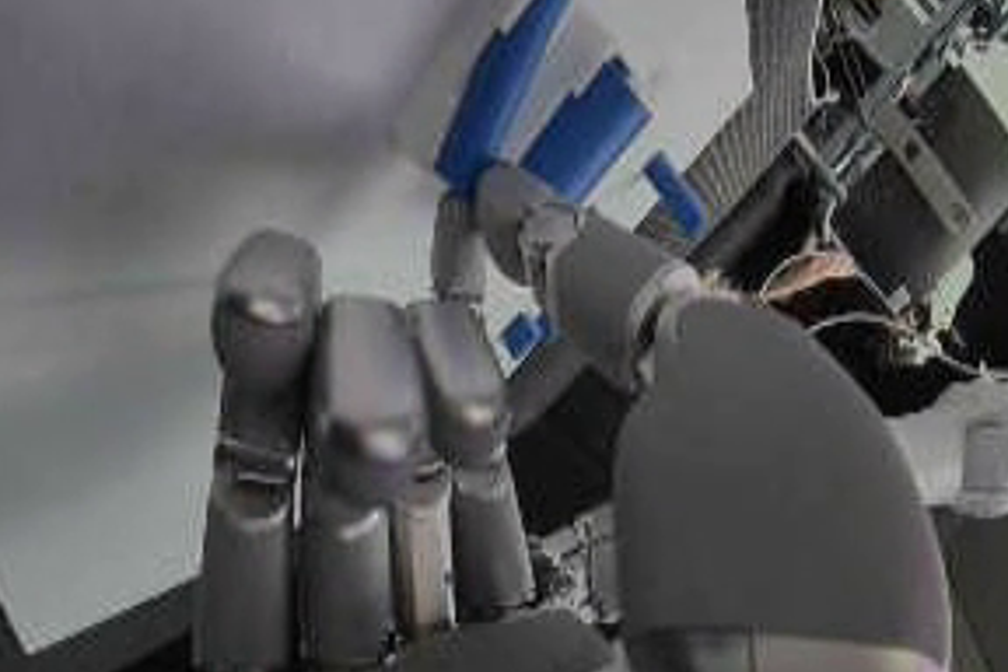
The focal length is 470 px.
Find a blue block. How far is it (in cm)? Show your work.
Location: (596, 124)
Edge pixels: (560, 104), (620, 152)
Size in pixels = √((620 - 560)² + (152 - 104)²) = 77 px
Real size ≈ 2.2 cm
Distance = focal length · real size / size in pixels = 470 · 2.2 / 77 = 13.4 cm
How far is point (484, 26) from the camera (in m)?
0.12
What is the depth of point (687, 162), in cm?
32.5
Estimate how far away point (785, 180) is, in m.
1.28
